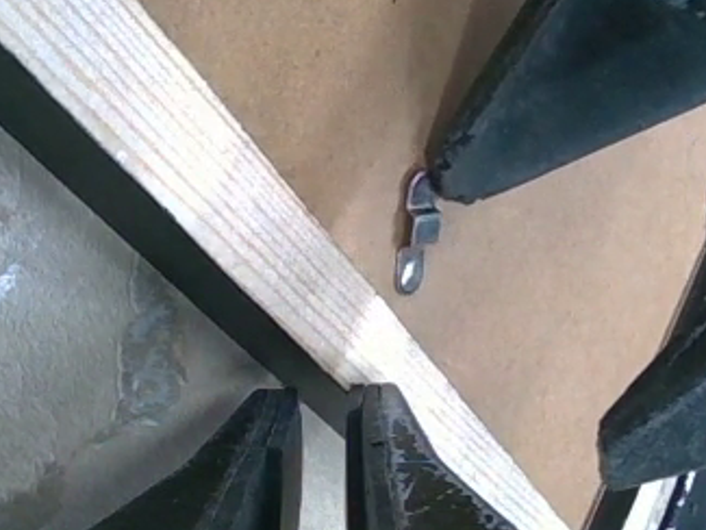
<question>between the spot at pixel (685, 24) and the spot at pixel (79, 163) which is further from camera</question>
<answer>spot at pixel (685, 24)</answer>
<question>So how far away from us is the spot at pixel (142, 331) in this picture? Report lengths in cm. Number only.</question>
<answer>13.7</answer>
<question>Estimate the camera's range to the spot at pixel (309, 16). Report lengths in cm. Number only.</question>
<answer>13.6</answer>
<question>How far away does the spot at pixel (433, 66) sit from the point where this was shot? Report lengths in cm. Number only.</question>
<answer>16.0</answer>
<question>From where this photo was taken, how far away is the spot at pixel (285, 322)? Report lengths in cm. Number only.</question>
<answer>13.0</answer>
